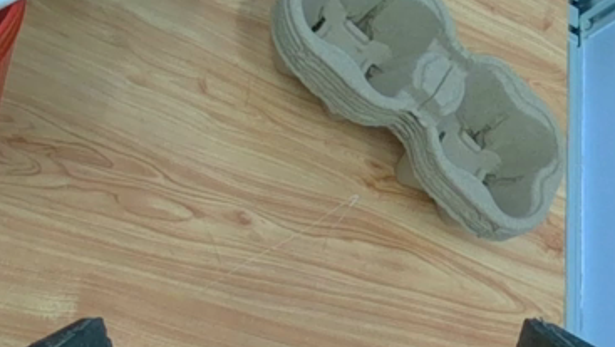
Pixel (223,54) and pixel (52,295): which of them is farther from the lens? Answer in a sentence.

Pixel (223,54) is the more distant one.

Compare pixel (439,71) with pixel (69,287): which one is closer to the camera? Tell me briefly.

Pixel (69,287), I think.

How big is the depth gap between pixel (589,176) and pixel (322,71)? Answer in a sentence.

That's about 22.4 centimetres.

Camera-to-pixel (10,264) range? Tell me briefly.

35.7 centimetres or so.

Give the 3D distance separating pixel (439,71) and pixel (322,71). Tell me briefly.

Approximately 8.0 centimetres.

